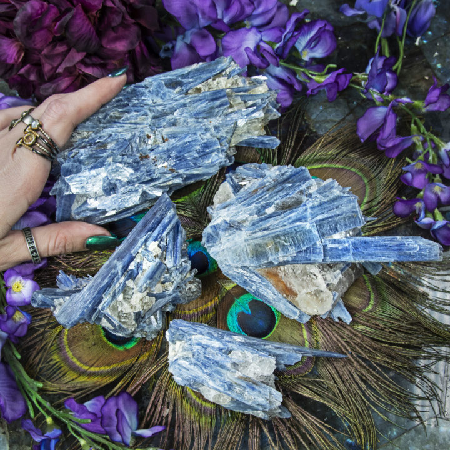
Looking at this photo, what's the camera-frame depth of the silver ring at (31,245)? Approx. 37 cm.
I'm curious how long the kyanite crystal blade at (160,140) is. Approx. 14 cm.
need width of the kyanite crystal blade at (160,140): Approx. 6 cm.
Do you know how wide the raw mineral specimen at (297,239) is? Approx. 7 cm.
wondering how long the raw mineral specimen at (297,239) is Approx. 12 cm.
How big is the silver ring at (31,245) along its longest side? Approx. 2 cm.
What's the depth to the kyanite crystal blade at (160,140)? Approx. 37 cm.
